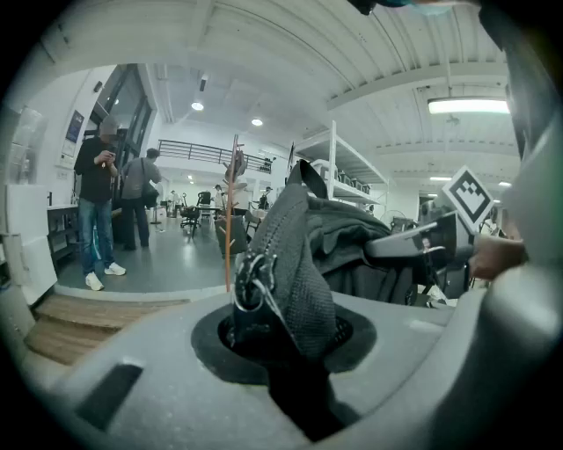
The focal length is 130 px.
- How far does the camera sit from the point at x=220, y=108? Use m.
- 4.355 meters
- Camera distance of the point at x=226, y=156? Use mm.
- 5990 millimeters
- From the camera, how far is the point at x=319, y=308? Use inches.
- 2.6 inches
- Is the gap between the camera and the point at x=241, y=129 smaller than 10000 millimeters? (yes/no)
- yes
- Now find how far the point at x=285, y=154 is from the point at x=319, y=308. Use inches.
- 356.3 inches
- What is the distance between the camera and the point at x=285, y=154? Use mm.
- 7965 millimeters
